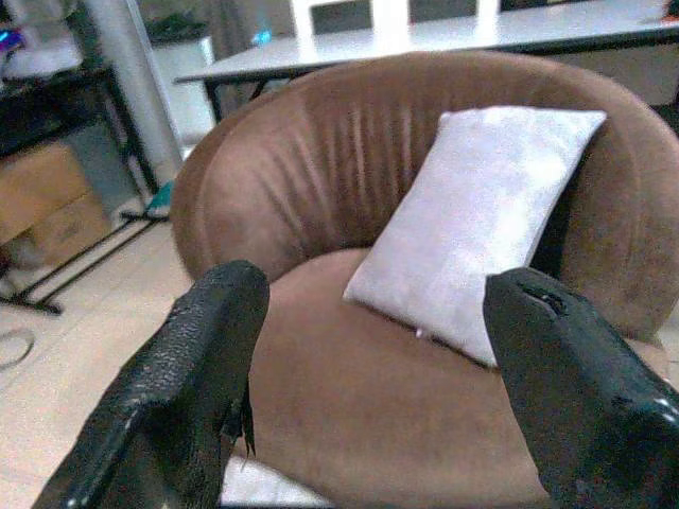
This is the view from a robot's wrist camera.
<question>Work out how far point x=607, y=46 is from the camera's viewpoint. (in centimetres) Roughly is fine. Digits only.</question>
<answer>89</answer>
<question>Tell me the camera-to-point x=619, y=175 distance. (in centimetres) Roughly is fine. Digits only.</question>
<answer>62</answer>
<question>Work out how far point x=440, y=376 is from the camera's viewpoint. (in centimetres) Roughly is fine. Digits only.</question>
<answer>60</answer>
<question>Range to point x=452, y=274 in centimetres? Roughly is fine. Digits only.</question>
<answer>61</answer>
